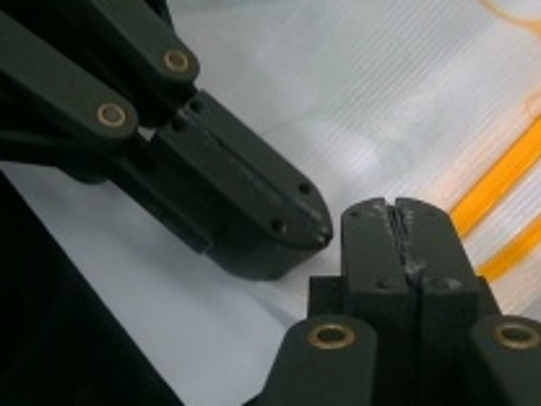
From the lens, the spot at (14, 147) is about 11 cm away.
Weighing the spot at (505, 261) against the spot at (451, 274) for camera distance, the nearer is the spot at (451, 274).
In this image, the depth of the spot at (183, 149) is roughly 11 cm.
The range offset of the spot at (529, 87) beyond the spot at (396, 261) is 5 cm.
